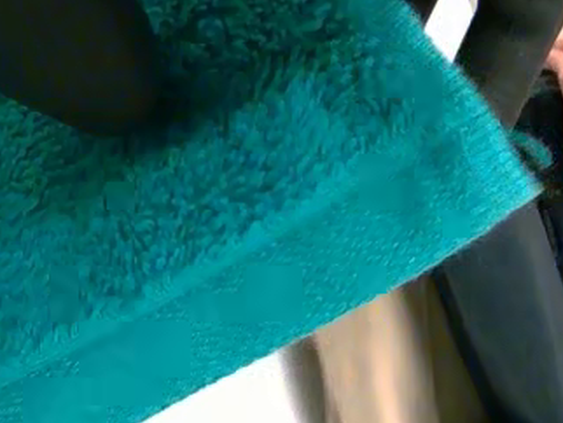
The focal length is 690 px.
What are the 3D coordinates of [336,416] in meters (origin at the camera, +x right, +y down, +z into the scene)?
(0.017, 0.065, 0.224)

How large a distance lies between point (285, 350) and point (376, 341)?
0.145 ft

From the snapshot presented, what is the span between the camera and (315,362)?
24.6 cm

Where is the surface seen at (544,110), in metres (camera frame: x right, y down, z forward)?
(0.082, -0.032, 0.218)

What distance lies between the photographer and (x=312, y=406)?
0.239 metres

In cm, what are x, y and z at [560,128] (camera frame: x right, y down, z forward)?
(8.5, -2.6, 21.4)

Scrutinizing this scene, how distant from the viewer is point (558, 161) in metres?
0.213

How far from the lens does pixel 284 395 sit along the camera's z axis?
230 millimetres

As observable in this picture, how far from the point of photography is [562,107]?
21.4 cm

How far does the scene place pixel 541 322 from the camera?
17.6 cm

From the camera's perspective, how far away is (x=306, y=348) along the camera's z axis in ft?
0.800

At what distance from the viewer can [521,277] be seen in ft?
0.579

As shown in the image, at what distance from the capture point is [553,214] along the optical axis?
20.2cm
